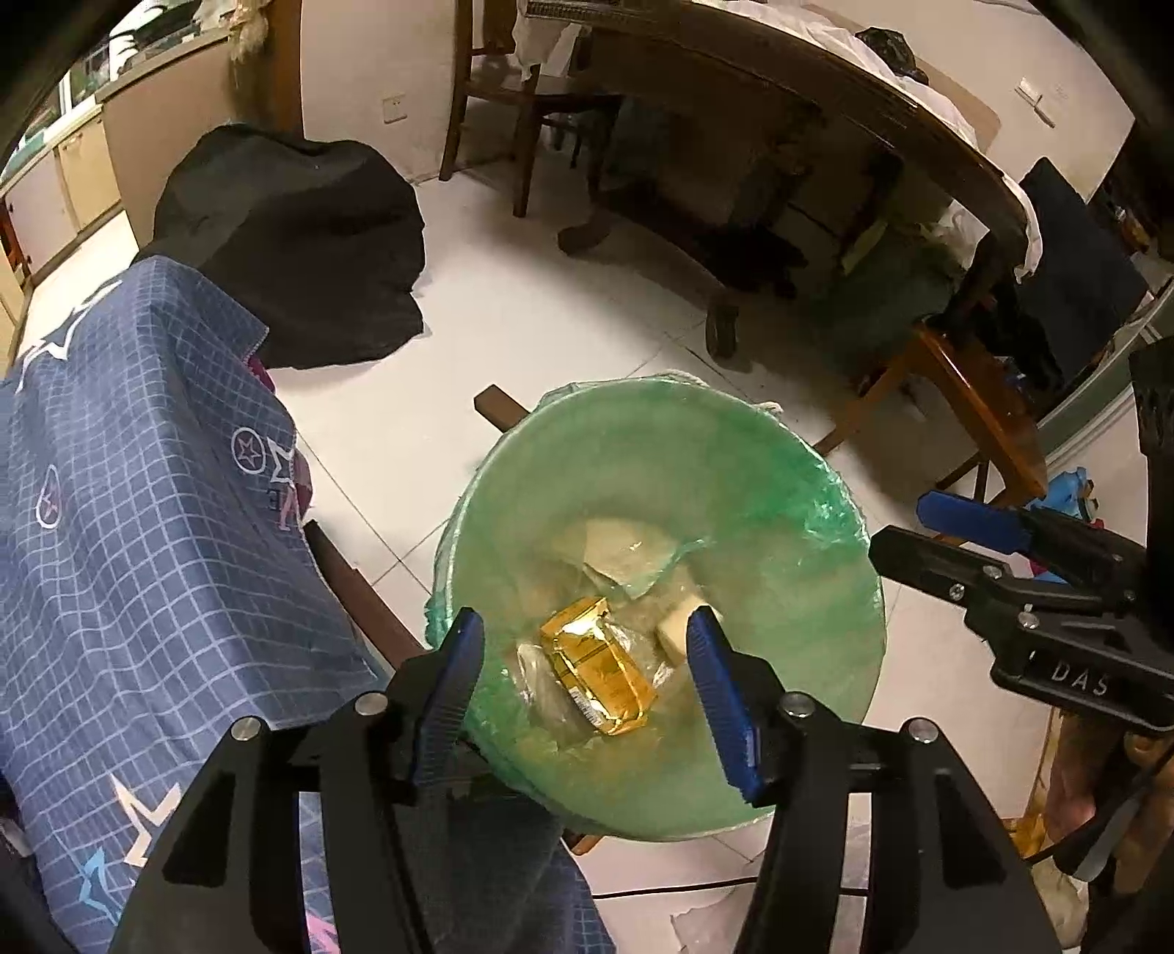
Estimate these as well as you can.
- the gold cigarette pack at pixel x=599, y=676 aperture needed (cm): 4.9
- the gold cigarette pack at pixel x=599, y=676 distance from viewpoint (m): 0.289
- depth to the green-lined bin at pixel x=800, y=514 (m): 0.256
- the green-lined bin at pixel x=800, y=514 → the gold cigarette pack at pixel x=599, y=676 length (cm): 16.9
